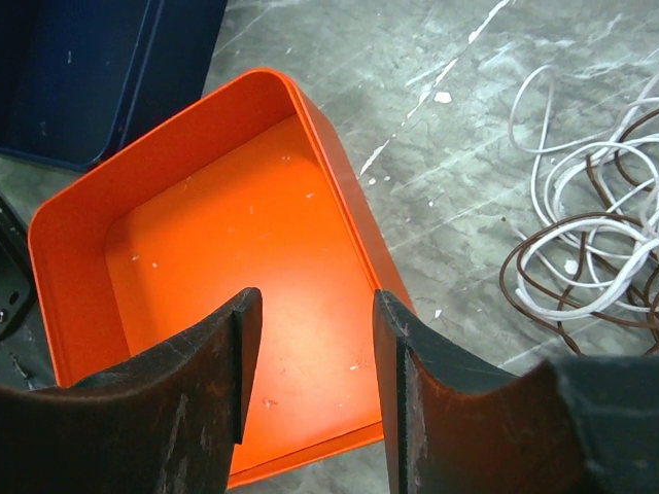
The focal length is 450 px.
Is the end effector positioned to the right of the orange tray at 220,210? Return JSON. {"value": true}
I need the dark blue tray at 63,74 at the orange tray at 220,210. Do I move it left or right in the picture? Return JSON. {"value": "right"}
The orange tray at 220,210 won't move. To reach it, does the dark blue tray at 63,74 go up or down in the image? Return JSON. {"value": "down"}
